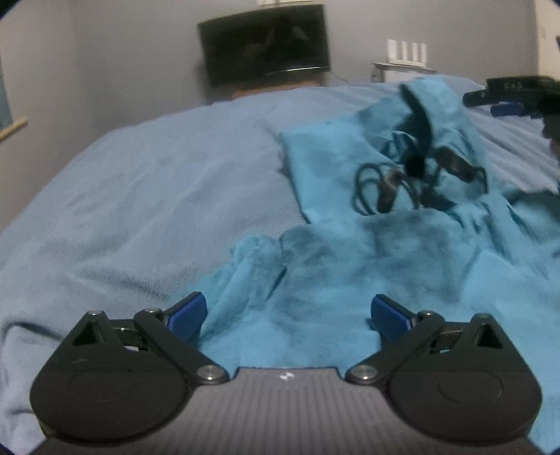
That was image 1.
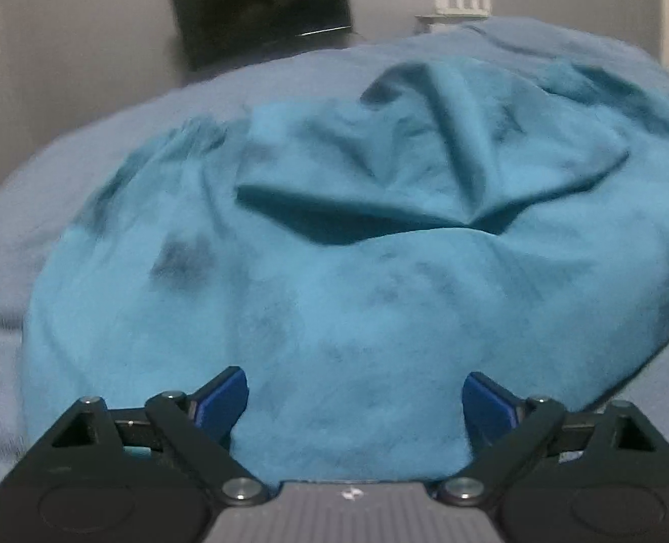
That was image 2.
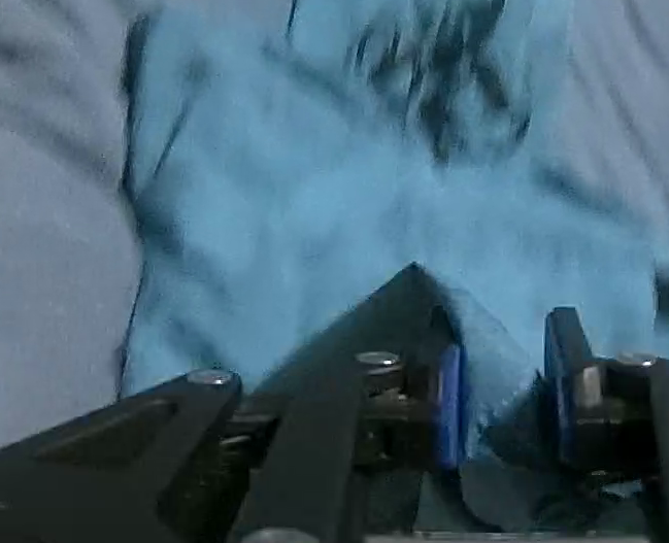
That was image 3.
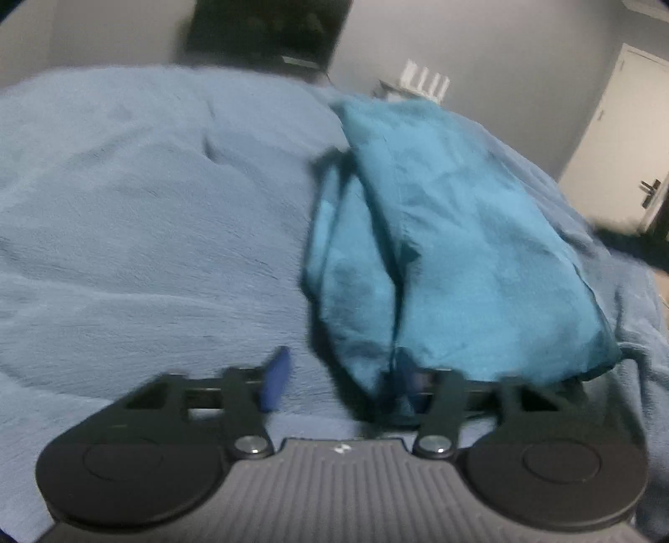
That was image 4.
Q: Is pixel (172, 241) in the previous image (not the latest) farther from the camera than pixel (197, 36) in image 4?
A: No.
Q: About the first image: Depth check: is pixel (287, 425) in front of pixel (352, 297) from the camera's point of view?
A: Yes.
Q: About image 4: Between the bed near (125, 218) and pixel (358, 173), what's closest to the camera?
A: bed near (125, 218)
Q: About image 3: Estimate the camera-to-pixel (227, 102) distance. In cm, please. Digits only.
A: 58
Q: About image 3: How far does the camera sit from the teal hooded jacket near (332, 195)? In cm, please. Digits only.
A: 61
